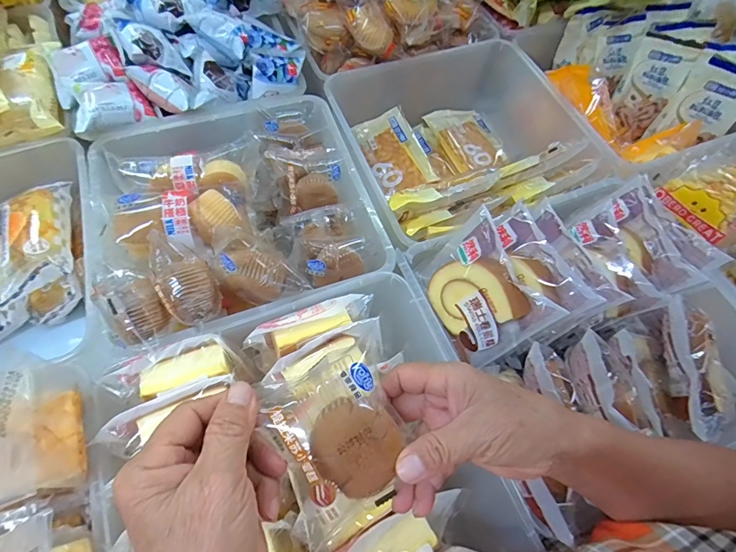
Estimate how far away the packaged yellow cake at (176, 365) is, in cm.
34.8
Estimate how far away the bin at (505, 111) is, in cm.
52.9
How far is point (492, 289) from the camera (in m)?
0.382
